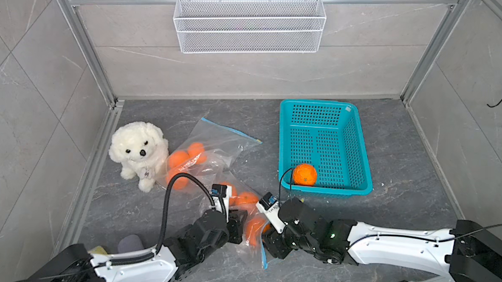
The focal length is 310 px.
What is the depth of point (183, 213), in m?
0.931
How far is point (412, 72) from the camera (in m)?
1.179
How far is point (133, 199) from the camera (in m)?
0.960
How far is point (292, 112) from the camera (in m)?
1.106
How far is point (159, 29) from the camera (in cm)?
103.4
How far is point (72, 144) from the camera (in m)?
1.019
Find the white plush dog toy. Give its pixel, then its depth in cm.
(142, 148), 86.1 cm
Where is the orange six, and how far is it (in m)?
(194, 149), 1.006 m
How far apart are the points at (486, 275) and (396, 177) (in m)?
0.601
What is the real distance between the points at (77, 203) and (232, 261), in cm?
55.0
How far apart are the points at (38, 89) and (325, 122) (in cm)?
89.9
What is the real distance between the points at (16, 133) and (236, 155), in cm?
57.5
